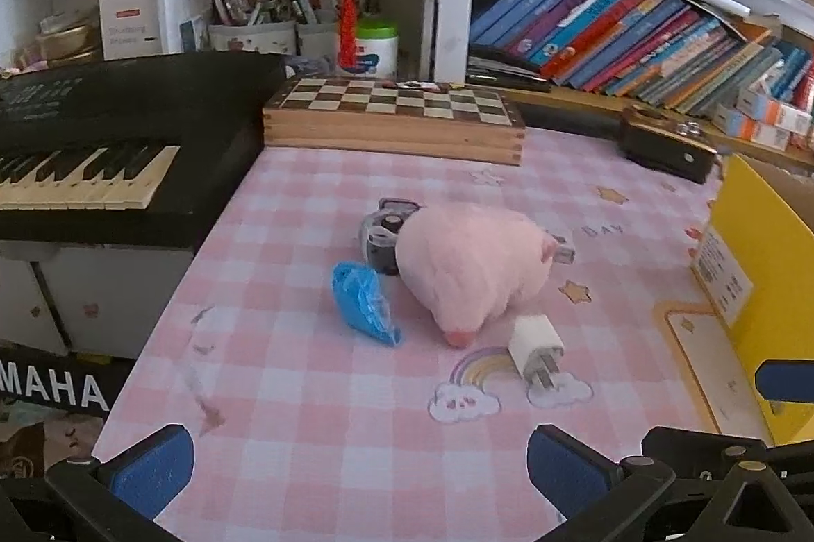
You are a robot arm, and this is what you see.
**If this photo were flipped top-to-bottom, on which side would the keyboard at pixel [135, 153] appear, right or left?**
left

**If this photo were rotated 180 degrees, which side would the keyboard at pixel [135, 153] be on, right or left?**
right

